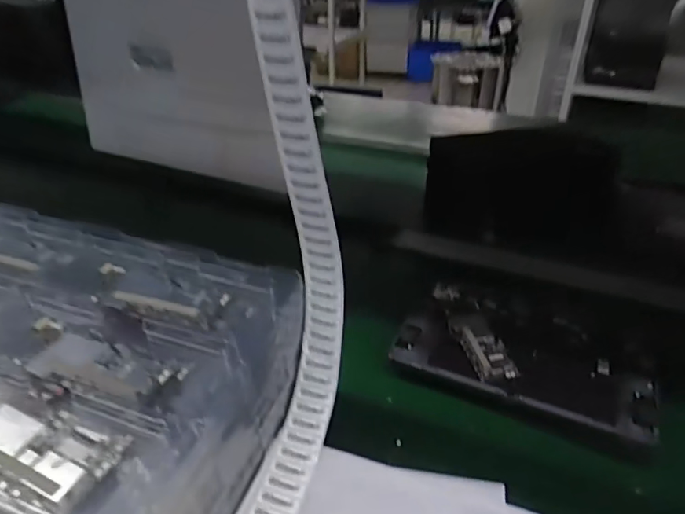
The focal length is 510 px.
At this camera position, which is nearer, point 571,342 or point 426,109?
point 571,342

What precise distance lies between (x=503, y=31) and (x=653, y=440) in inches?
82.62

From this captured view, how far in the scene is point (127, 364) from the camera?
35.2 cm

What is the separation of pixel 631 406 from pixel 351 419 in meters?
0.268

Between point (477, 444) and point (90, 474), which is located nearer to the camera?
point (90, 474)

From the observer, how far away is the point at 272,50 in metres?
0.299

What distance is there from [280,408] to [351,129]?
51.93 inches

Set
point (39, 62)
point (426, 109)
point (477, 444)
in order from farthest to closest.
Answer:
point (39, 62), point (426, 109), point (477, 444)

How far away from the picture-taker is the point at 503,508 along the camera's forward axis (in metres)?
0.360

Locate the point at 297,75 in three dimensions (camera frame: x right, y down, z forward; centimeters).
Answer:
(-2.7, -10.7, 29.9)

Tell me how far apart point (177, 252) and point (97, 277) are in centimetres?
7.0

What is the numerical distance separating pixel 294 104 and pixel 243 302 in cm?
16.8

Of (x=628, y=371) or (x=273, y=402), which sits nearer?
(x=273, y=402)

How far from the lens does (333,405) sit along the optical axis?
407 millimetres

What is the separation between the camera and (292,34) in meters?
0.284

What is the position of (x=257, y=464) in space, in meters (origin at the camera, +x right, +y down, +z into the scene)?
(-0.064, 0.156, 0.381)

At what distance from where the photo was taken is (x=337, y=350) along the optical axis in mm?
405

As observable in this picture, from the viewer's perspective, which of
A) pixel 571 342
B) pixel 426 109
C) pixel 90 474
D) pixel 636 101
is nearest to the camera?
pixel 90 474

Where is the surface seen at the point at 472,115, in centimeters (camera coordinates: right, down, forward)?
(34.3, -37.4, 134.1)

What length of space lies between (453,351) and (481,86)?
2.469m

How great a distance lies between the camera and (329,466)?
0.387 metres

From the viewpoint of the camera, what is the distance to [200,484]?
313 mm

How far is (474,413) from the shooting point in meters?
0.488
